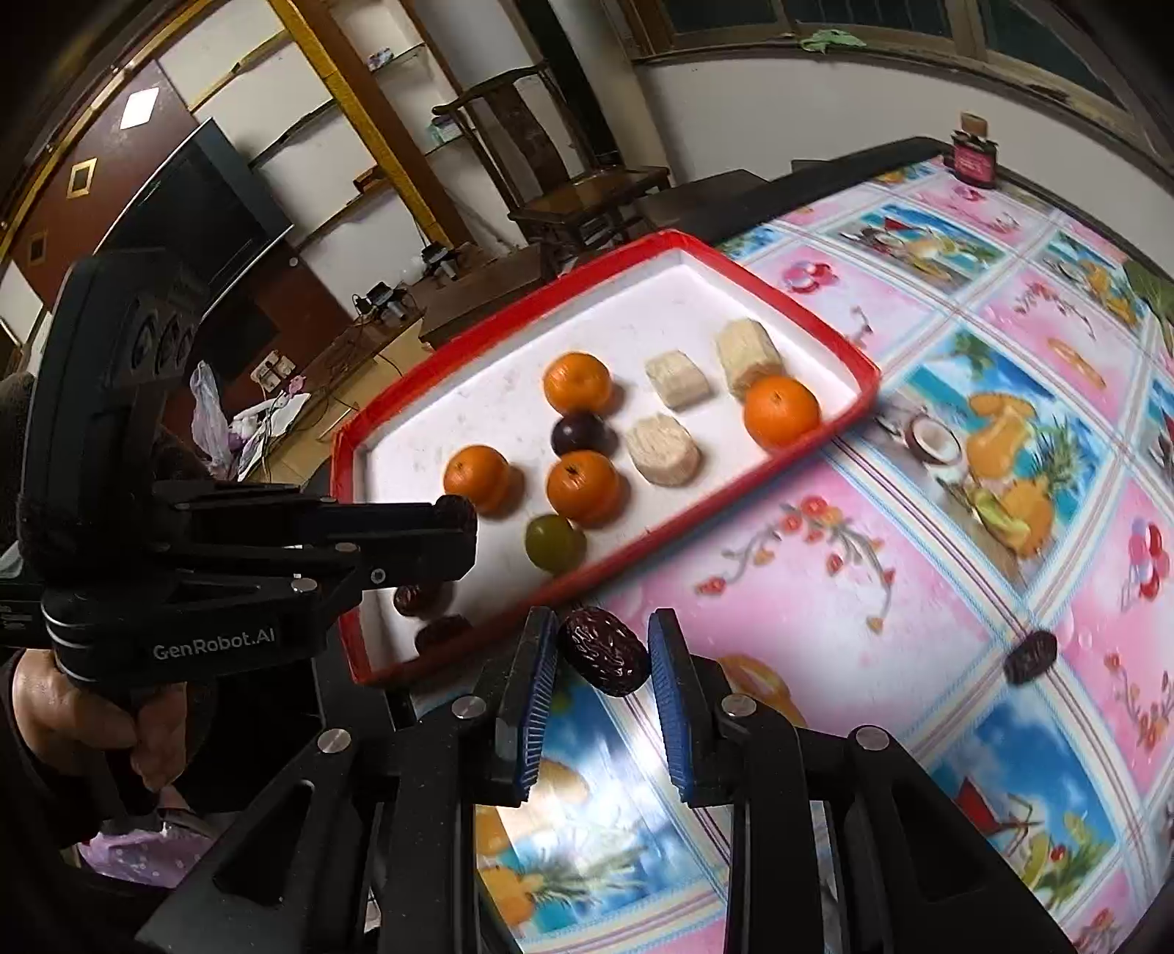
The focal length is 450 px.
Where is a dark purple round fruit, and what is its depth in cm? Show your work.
Pixel: (596, 643)
Edge pixels: (568, 615), (639, 686)
Size in pixels = √((639 − 568)² + (686 − 615)²) = 100 px
Physical size ≈ 2.7 cm
Depth = focal length × physical size ÷ size in pixels = 450 × 2.7 ÷ 100 = 12.2 cm
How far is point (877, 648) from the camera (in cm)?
14.8
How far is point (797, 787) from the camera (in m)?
0.056
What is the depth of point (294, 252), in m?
1.352
